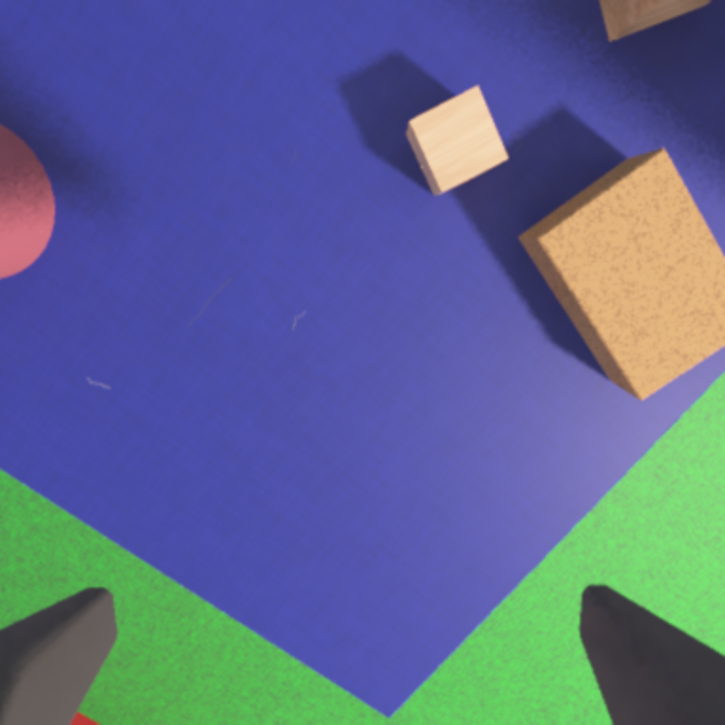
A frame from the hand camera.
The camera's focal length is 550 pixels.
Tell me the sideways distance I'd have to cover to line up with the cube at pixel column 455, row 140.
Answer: Close to 3.4cm right.
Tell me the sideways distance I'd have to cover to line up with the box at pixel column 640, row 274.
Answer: Close to 11.1cm right.
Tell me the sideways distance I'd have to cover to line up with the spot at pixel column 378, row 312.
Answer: Close to 0.3cm right.
